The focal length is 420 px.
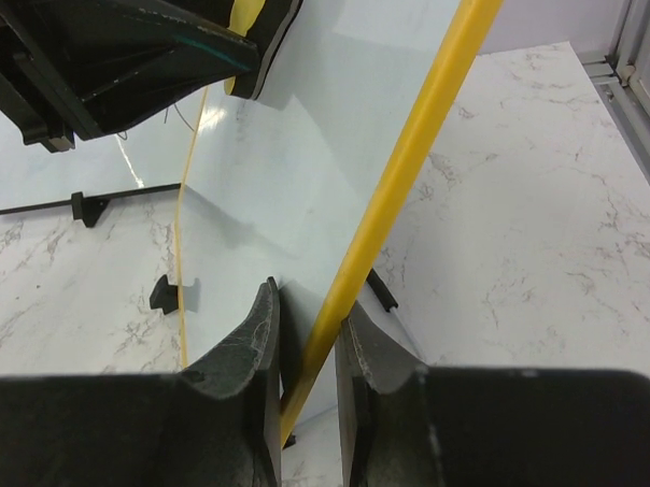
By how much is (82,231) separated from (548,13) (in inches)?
23.21

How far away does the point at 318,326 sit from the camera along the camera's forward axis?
4.62 inches

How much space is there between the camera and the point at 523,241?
1.083 feet

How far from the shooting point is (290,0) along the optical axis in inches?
6.77

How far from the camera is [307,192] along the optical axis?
14.3 cm

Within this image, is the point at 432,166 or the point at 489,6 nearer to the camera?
the point at 489,6

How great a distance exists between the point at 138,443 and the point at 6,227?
61.9 cm

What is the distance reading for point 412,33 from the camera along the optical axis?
101 mm

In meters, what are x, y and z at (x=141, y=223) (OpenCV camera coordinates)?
(-0.202, -0.022, 0.457)

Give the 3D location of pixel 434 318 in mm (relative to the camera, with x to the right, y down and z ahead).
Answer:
(79, 54, 305)

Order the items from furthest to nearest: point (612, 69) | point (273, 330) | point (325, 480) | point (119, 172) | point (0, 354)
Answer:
1. point (612, 69)
2. point (119, 172)
3. point (0, 354)
4. point (325, 480)
5. point (273, 330)

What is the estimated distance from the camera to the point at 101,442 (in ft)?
0.10

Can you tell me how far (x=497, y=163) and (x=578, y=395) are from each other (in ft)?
1.29

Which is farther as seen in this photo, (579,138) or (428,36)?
(579,138)

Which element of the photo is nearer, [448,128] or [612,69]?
[448,128]

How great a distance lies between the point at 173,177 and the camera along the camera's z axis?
429 mm

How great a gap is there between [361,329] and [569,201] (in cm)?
31.3

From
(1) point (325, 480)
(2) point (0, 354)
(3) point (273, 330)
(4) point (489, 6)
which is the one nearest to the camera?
(4) point (489, 6)

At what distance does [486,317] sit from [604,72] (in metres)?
0.37

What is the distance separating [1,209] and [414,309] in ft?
1.64

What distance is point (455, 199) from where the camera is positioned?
375 mm

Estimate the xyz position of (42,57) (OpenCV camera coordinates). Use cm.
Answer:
(-9.6, -6.3, 13.9)

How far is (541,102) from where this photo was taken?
43.4 cm
